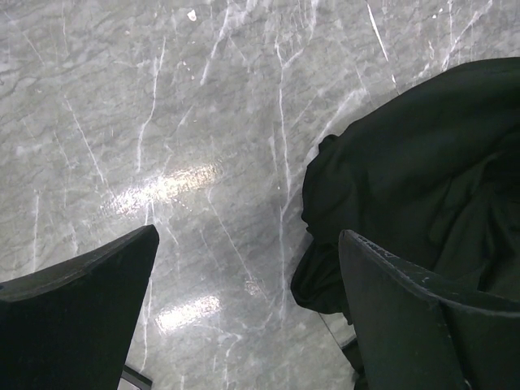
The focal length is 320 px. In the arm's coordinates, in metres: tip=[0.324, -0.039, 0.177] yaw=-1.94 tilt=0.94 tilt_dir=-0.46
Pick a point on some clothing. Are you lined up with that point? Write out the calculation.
Clothing: pixel (419, 176)
Spot straight below the gripper: (234, 223)
Gap right in the image ≈ 0.180 m
Gap up in the image ≈ 0.047 m
Image right, in the arm's axes = (cos(yaw), sin(yaw)) = (cos(-1.94), sin(-1.94)) = (-0.361, -0.933)
Image up, in the arm's axes = (-sin(yaw), cos(yaw)) = (0.933, -0.361)
Move = gap right · image right + gap up · image up = 0.180 · (-0.361, -0.933) + 0.047 · (0.933, -0.361) = (-0.021, -0.185) m
New position = tip + move = (0.324, -0.039) + (-0.021, -0.185) = (0.303, -0.224) m
Length of the move = √((-0.021)² + (-0.185)²) = 0.186 m
Lined up (within 0.02 m)? 0.186 ≥ 0.02, so no
